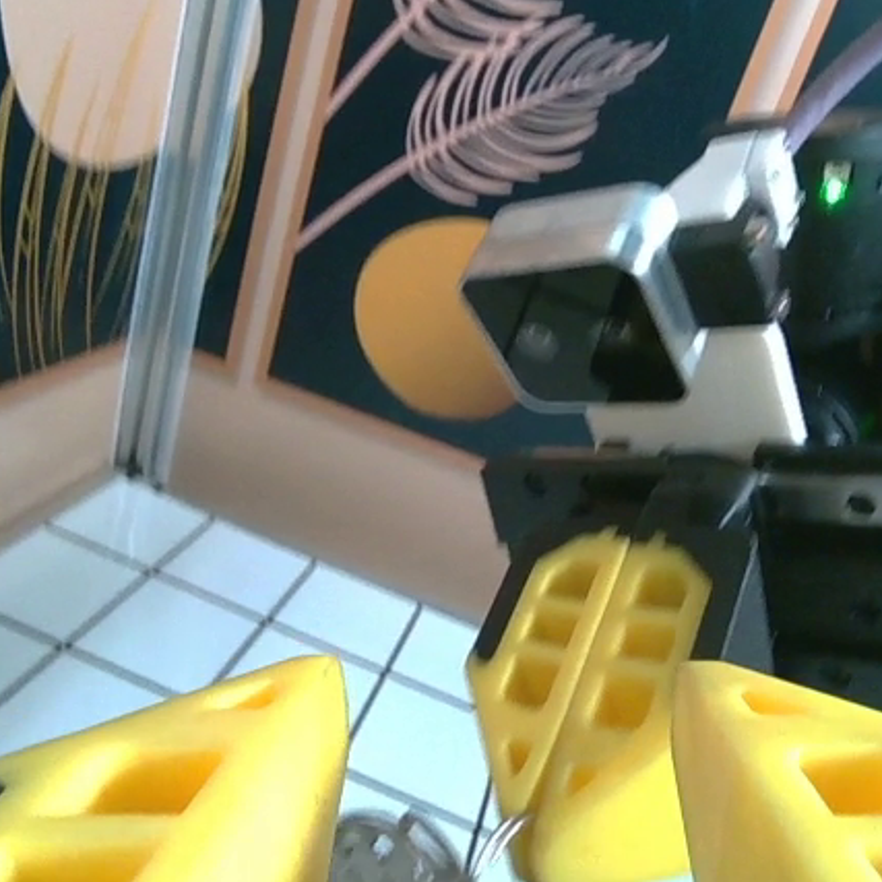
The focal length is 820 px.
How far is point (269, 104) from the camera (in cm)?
68.5
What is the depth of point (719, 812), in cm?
7.6
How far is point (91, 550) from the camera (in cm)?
63.9
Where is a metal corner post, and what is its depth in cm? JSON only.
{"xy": [205, 98], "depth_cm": 67.3}
